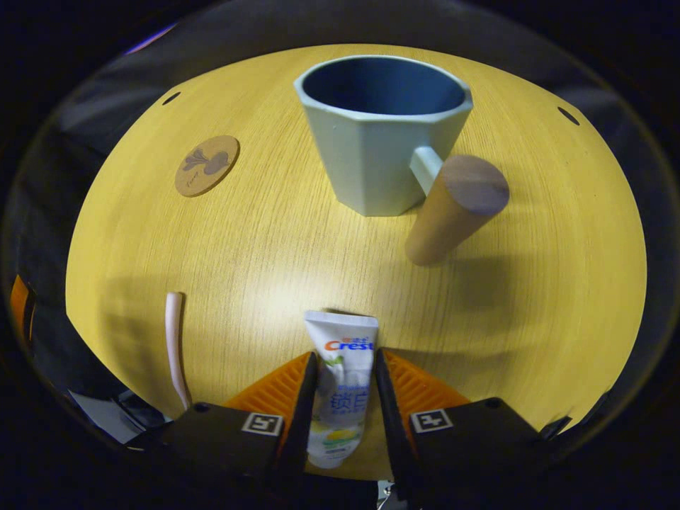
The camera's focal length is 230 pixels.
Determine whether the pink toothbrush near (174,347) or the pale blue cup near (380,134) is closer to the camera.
pale blue cup
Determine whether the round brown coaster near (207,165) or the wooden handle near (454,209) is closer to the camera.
wooden handle
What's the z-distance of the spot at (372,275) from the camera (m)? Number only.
0.153
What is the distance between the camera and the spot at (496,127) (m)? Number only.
0.165
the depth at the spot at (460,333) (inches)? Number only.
5.4
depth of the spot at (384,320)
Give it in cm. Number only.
14.6
